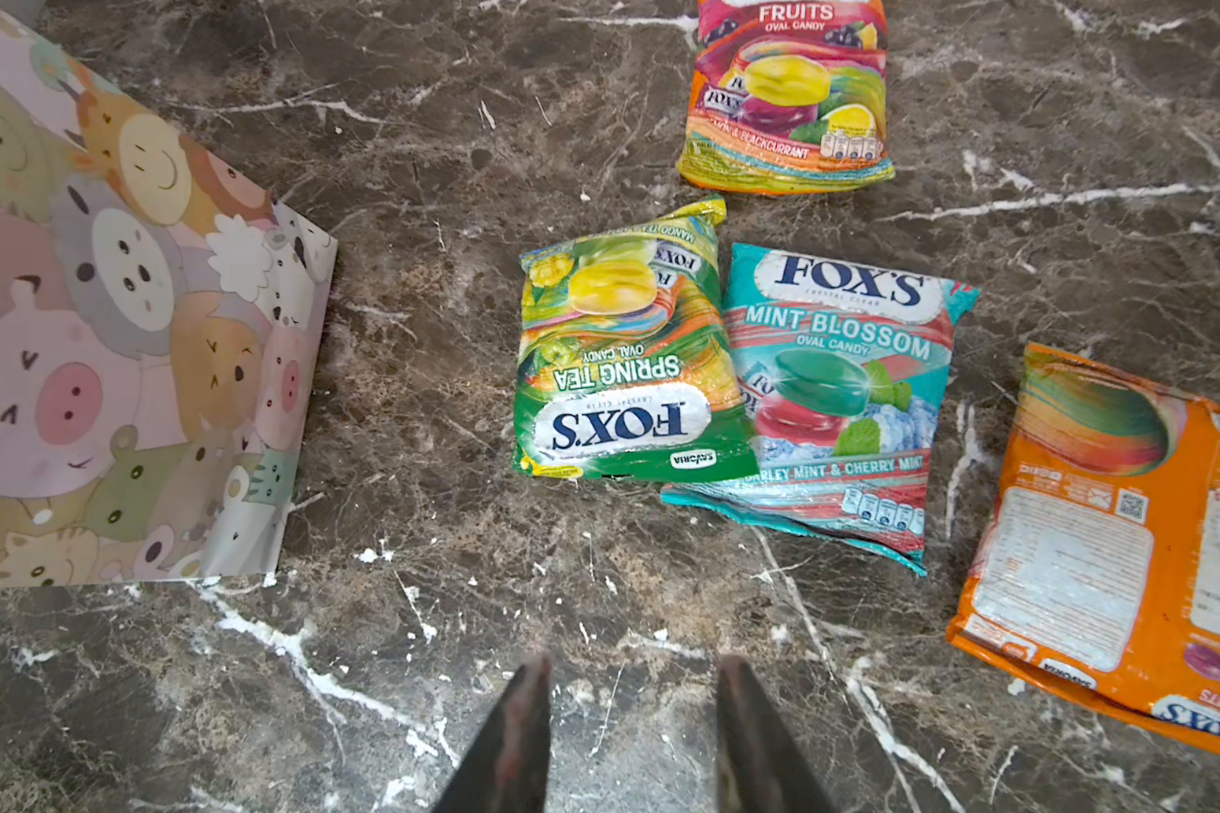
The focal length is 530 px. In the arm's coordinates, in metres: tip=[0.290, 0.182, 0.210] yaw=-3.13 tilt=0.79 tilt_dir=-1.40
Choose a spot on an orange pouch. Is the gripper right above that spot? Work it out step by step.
Orange pouch: pixel (1129, 593)
Where the gripper would land: (684, 607)
Error right in the image ≈ 0.195 m
Error up in the image ≈ 0.009 m
Image right, in the arm's axes = (cos(yaw), sin(yaw)) = (cos(-3.13), sin(-3.13)) = (-1.000, -0.012)
Image up, in the arm's axes = (-sin(yaw), cos(yaw)) = (0.012, -1.000)
Move = error right · image right + error up · image up = 0.195 · (-1.000, -0.012) + 0.009 · (0.012, -1.000) = (-0.195, -0.011) m
Target = tip + move = (0.290, 0.182) + (-0.195, -0.011) = (0.095, 0.171) m
Distance to move = √((-0.195)² + (-0.011)²) = 0.195 m
Lined up (within 0.02 m)? 0.195 ≥ 0.02, so no
